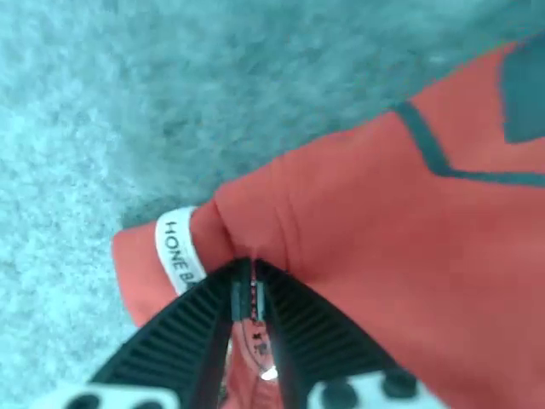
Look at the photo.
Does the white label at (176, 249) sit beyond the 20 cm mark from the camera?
nope

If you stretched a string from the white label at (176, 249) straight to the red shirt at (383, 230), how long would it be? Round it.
approximately 6 cm

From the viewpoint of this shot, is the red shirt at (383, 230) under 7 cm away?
nope

